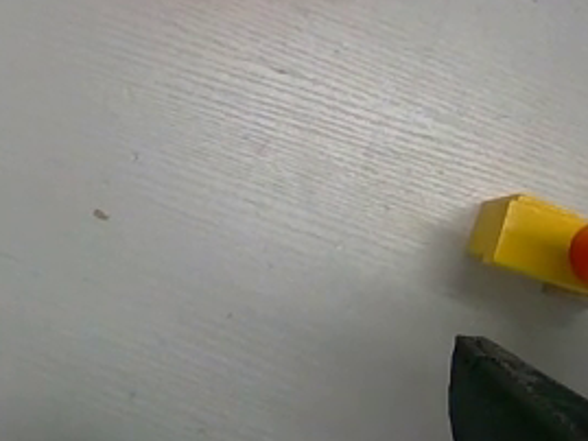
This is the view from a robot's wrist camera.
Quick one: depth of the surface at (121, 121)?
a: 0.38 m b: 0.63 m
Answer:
a: 0.38 m
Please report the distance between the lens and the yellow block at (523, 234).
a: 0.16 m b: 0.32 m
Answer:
b: 0.32 m
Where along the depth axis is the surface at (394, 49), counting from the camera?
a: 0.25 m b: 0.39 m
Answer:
b: 0.39 m
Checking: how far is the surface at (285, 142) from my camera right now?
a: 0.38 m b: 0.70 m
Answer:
a: 0.38 m
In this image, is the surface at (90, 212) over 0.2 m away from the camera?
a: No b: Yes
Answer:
b: Yes
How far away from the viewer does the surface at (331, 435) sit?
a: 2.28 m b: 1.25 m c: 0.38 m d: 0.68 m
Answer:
c: 0.38 m
